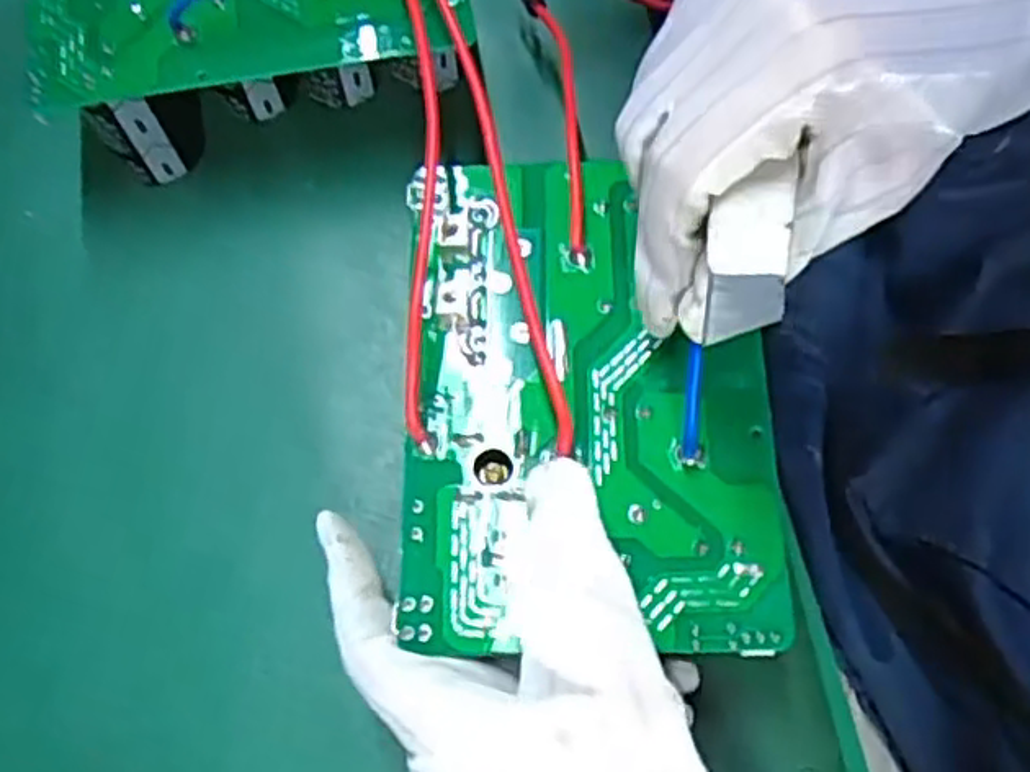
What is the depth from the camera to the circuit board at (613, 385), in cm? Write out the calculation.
Edge pixels: (517, 164), (517, 650)
Actual size across the line of sight ≈ 14.8 cm
Apparent size = 650 − 164 = 486 px
Focal length ≈ 970 px
Distance = focal length × actual size / apparent size = 970 × 14.8 / 486 = 29.5 cm
